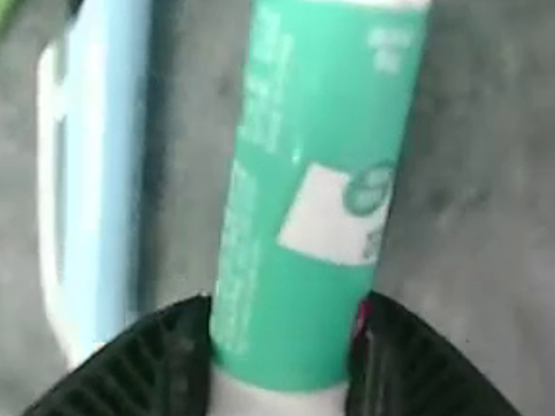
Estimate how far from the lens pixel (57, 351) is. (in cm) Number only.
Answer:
14.7
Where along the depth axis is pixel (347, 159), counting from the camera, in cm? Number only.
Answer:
10.3
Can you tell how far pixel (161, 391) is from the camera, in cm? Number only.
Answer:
11.0
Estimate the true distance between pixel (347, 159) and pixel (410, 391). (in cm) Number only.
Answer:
3.1
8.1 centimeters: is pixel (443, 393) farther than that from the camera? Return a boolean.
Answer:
true
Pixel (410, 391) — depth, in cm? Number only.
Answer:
10.9
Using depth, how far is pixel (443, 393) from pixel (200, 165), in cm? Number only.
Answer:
5.0
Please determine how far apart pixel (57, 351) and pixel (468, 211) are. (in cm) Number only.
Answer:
7.1
